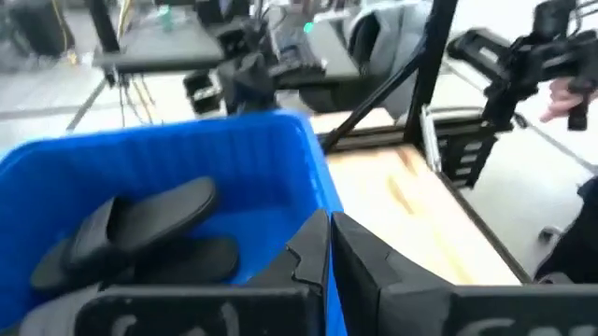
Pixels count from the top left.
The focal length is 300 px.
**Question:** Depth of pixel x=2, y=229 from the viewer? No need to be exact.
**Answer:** ~0.38 m

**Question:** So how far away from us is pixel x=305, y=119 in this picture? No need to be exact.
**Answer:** ~0.49 m

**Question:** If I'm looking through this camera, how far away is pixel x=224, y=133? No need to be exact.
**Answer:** ~0.50 m

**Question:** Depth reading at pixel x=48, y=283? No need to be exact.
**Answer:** ~0.40 m

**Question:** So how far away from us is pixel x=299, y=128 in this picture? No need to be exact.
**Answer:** ~0.49 m

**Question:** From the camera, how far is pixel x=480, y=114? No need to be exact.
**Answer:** ~0.77 m

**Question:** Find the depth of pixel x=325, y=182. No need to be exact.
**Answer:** ~0.39 m

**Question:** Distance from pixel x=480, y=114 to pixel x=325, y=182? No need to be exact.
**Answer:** ~0.59 m

